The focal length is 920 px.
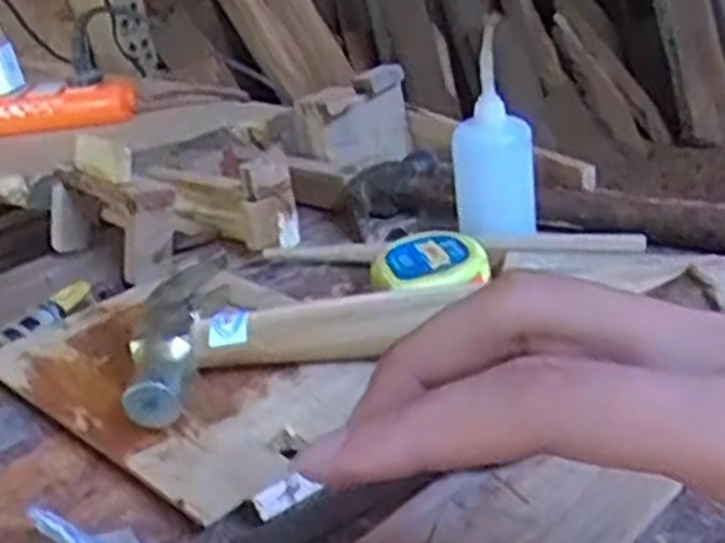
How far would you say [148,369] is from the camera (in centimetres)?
43.1

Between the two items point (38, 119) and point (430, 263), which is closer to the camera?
point (430, 263)

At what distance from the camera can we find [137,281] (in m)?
0.64

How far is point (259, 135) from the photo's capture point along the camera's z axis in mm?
915

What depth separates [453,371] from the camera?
0.21 m

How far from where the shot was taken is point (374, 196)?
680mm

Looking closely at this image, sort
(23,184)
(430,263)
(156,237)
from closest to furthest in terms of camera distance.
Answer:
(430,263)
(156,237)
(23,184)

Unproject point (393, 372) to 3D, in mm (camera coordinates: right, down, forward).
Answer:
(7, 24, 218)

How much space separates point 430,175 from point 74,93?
44.6 cm

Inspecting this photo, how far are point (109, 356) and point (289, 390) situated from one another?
11.3 cm

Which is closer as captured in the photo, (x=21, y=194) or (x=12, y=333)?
(x=12, y=333)

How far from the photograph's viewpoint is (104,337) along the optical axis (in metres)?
0.52

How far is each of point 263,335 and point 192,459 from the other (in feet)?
0.24

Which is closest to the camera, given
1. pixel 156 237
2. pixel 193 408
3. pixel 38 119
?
pixel 193 408

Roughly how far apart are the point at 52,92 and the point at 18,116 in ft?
0.14

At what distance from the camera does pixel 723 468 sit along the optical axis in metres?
0.17

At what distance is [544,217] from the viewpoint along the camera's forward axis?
617 millimetres

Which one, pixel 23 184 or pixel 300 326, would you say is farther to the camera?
pixel 23 184

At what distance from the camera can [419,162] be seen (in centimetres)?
71.5

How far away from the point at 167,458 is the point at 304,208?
0.33 metres

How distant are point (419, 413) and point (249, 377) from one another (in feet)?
0.93

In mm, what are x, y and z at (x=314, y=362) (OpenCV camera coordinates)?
(-24, 45, 456)

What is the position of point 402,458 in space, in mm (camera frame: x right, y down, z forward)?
(8, 37, 182)
